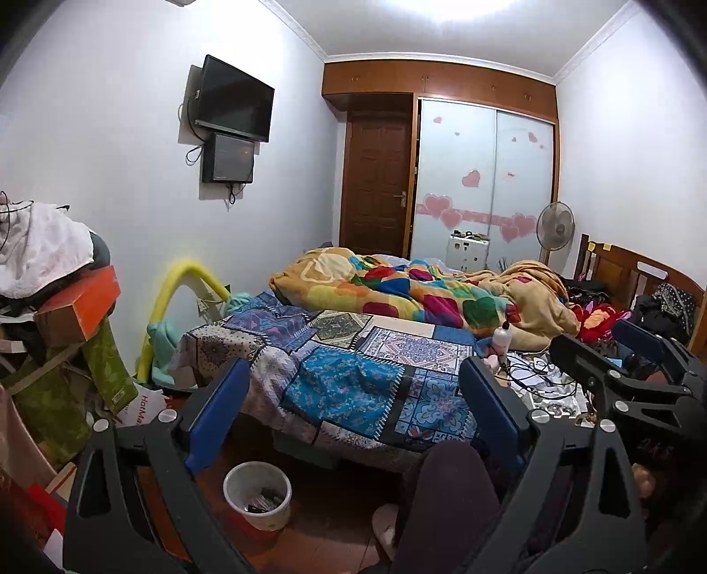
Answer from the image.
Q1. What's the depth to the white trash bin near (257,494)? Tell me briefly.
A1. 0.623 m from the camera.

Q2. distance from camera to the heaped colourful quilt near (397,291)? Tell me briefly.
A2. 1.100 m.

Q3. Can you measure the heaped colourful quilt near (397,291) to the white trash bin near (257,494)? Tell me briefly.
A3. Just about 0.927 m.

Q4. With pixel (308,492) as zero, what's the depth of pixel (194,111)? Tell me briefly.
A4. Roughly 0.301 m farther from the camera.

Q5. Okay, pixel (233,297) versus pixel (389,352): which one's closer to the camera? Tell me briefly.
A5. The closer one is pixel (389,352).

